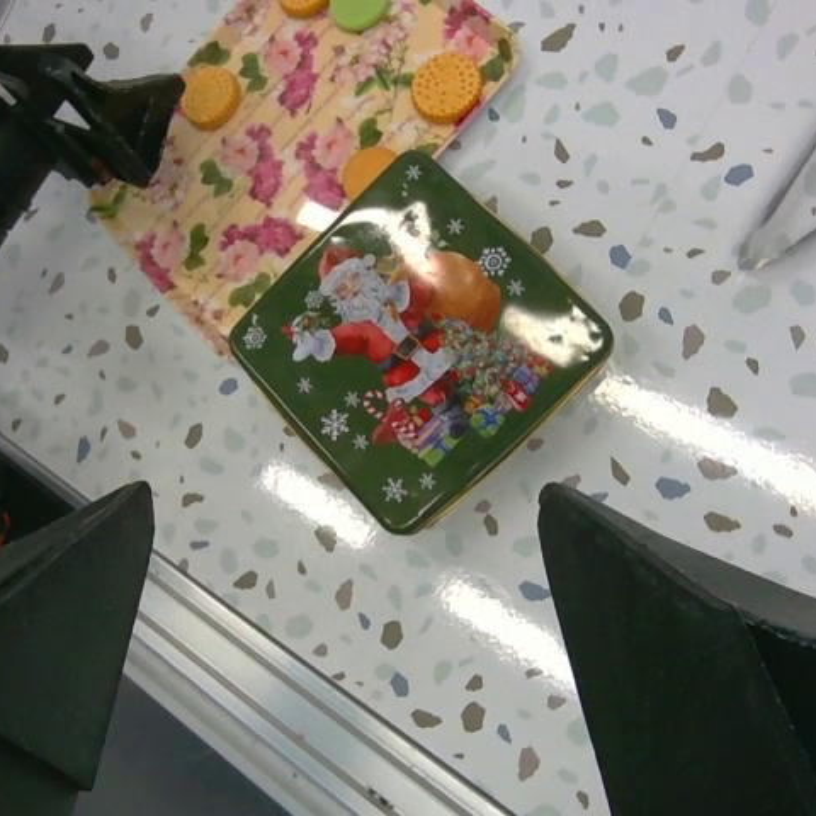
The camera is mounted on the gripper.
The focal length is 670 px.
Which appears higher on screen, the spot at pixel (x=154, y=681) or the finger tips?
The finger tips
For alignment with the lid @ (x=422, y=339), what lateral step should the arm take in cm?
4.2cm to the right
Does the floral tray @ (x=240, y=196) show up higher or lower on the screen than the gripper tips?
Higher
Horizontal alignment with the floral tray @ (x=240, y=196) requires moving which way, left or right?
Left
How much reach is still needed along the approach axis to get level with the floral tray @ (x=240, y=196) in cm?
36.8cm
